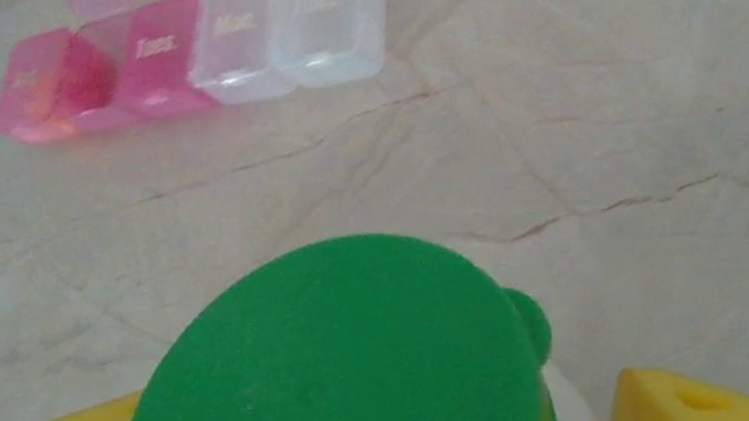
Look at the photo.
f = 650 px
How close are the fingertips to the pillbox @ (188, 45), distance-wise?
1) 15 centimeters
2) 26 centimeters
1) 15 centimeters
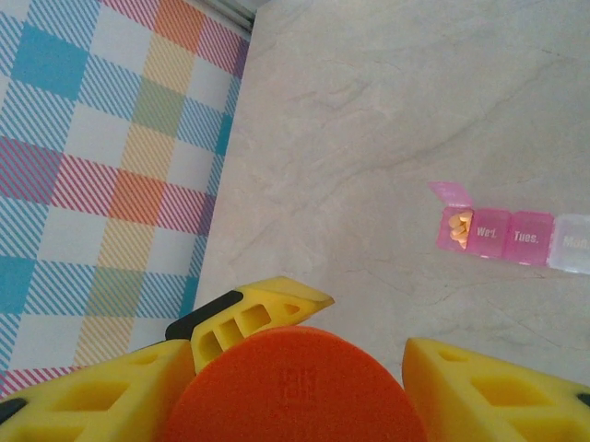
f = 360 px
How close are the fingertips to the pink organizer @ (506, 236), distance-wise?
1) 26 centimeters
2) 14 centimeters
1) 26 centimeters
